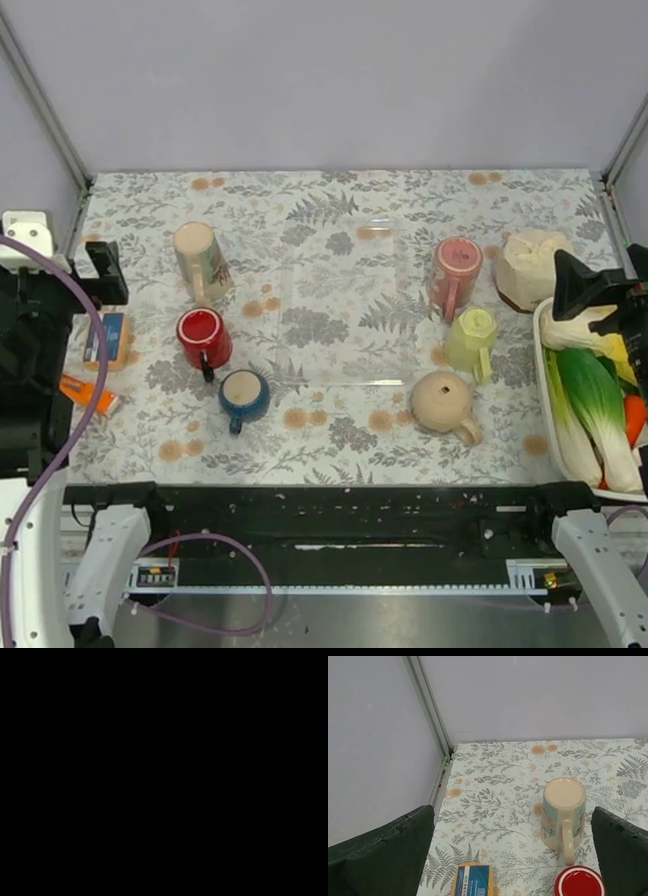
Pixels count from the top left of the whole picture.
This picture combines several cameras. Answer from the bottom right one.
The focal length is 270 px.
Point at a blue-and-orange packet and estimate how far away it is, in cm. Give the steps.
Pixel: (472, 893)
Edges: (452, 892), (491, 893)
Size in the image = sqrt((491 - 452)**2 + (893 - 892)**2) = 39 px
Physical size ~ 7.1 cm
Distance from the camera = focal length * physical size / size in the image = 270 * 7.1 / 39 = 49.2 cm
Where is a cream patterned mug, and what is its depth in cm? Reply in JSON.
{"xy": [562, 811], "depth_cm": 46.0}
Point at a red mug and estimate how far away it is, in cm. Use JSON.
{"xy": [579, 894], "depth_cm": 41.1}
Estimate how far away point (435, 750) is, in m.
0.766
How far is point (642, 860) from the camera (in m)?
0.088
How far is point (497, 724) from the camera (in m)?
0.755
